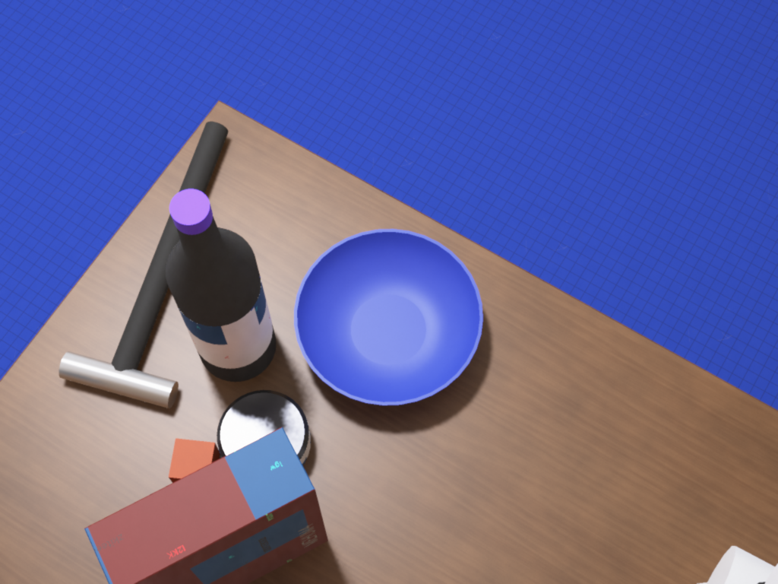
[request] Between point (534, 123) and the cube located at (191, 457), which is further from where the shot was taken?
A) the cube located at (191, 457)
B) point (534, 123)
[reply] B
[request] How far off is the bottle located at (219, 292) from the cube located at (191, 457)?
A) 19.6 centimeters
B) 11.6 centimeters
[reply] A
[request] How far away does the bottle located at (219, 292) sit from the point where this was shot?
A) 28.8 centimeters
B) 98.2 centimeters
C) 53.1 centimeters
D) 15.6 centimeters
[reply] B
